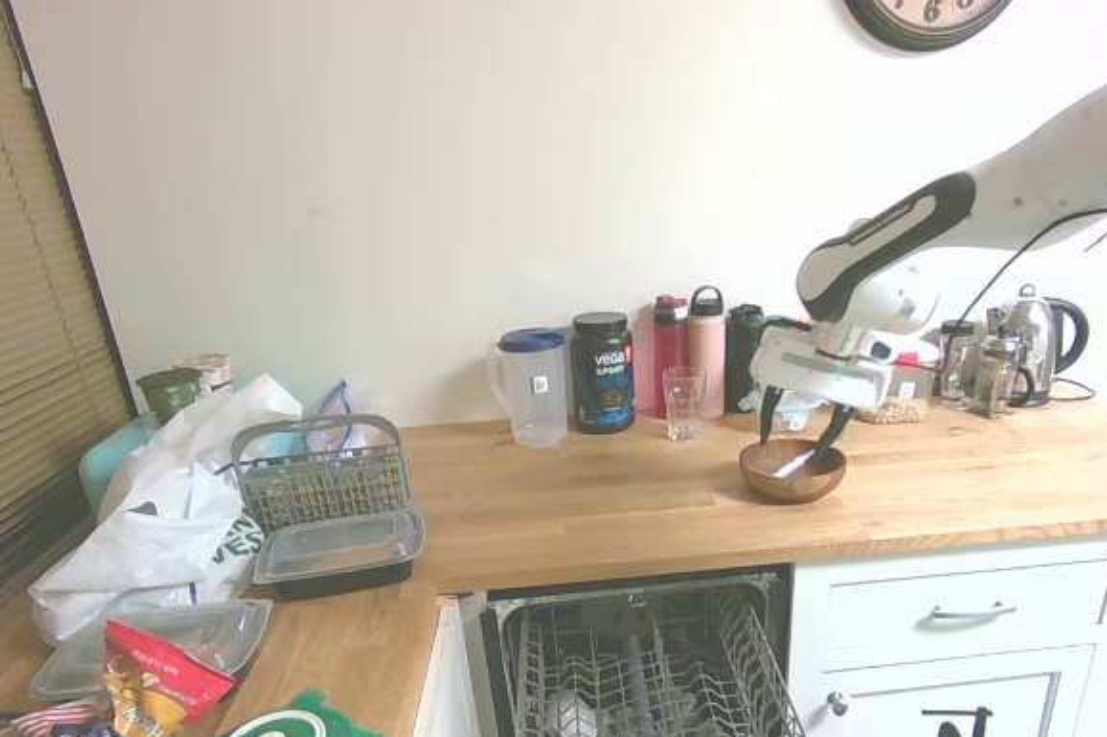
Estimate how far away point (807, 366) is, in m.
1.09
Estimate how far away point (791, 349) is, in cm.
107.6
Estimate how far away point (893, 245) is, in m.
0.83
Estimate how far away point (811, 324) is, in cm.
107.2
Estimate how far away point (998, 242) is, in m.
0.78
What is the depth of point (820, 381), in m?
1.10
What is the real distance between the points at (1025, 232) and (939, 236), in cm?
7.9
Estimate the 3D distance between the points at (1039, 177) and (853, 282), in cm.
21.4
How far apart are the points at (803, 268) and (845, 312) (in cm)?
7.7
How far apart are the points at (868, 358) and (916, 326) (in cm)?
12.4
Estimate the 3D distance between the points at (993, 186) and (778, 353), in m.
0.37
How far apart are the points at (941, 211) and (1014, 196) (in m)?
0.07
